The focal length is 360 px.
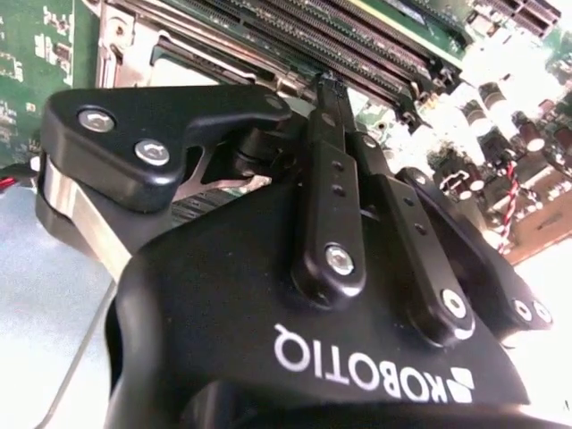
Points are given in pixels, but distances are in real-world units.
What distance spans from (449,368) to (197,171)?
74 mm

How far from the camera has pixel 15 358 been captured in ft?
0.509

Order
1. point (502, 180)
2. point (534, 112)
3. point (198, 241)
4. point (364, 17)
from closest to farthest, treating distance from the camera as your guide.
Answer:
1. point (198, 241)
2. point (364, 17)
3. point (534, 112)
4. point (502, 180)

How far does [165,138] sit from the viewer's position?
77 mm

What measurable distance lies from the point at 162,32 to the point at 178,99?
6.2 cm

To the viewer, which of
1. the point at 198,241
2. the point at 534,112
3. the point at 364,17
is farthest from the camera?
the point at 534,112

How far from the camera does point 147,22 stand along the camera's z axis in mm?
131

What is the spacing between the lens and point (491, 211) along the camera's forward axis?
17.3 cm

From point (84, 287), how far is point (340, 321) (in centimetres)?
17.0

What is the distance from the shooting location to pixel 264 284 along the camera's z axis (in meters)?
0.061

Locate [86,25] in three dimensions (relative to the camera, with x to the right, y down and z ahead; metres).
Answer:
(-0.079, -0.075, 0.139)

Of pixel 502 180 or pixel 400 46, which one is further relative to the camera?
pixel 502 180

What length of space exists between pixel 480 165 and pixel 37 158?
0.216 m

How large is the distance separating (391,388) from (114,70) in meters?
0.153

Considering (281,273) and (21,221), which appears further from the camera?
(21,221)

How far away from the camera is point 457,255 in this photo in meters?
0.098

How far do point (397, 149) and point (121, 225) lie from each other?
137 mm

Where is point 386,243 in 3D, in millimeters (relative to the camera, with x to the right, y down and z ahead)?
(24, 7, 83)

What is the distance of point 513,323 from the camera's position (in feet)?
0.261

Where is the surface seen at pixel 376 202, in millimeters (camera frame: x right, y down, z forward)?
(24, -3, 93)

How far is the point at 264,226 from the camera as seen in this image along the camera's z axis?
72 mm

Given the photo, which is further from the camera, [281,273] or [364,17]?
[364,17]

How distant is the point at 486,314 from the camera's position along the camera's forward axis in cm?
8.5
